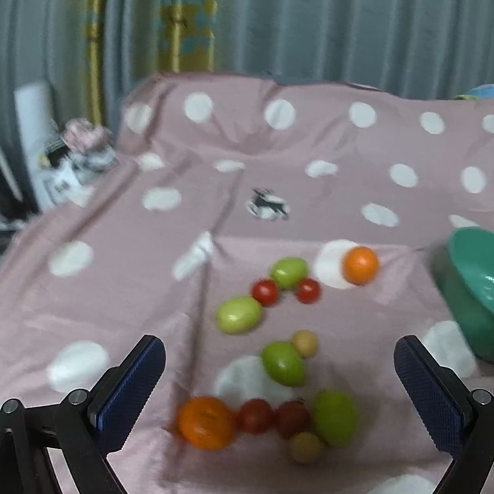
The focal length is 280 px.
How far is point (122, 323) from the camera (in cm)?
26.1
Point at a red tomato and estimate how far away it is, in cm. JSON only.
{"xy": [264, 291], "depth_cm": 29.4}
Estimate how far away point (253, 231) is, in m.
0.401
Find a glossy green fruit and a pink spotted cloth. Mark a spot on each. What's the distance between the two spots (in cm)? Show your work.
Glossy green fruit: pixel (238, 314), depth ~ 26.1 cm
Pink spotted cloth: pixel (175, 234), depth ~ 38.5 cm
Difference across the image ~ 14.2 cm
Depth difference = 38.5 - 26.1 = 12.4 cm
Total distance = sqrt(difference across the image**2 + depth difference**2) = sqrt(14.2**2 + 12.4**2) = 18.9 cm
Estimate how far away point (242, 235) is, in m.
0.380
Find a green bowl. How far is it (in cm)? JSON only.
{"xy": [488, 281], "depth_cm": 34.9}
